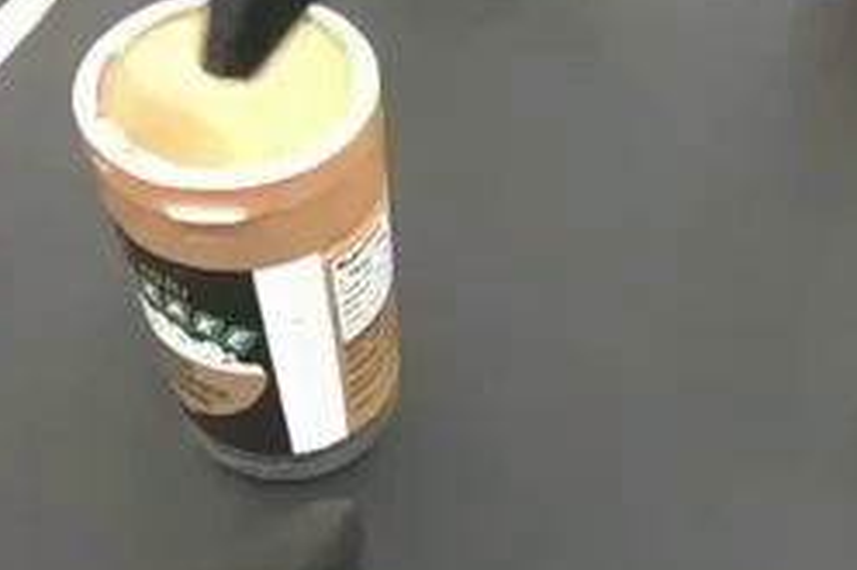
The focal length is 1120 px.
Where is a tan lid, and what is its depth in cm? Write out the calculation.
Position in the image: (229, 146)
Opposite edges: (77, 91), (374, 91)
Size in the image = 374 - 77 = 297 px
Real size ≈ 5.6 cm
Distance from the camera = focal length * real size / size in the image = 1120 * 5.6 / 297 = 21.1 cm
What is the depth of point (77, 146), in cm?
35.3
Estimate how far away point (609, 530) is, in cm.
29.1
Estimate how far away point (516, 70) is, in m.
0.392
